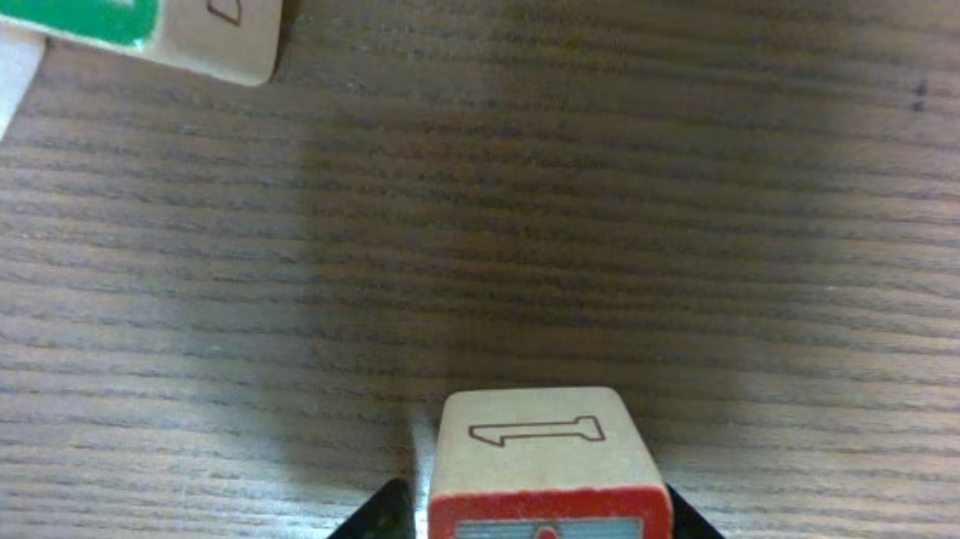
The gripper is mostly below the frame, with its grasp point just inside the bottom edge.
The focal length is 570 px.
[request] Compute the depth of the green-faced wooden cube at (220, 44) in camera coordinates. Measure in centimetres.
[reply] About 6.3 cm.
[request] Test item: indicate whether the green-faced wooden cube at (220, 44) is located left or right of the gripper.
[reply] Left.
[request] wrist view, how much up or down to line the jaws with the green-faced wooden cube at (220, 44)? Measure in centimetres.
[reply] 7.2 cm up.
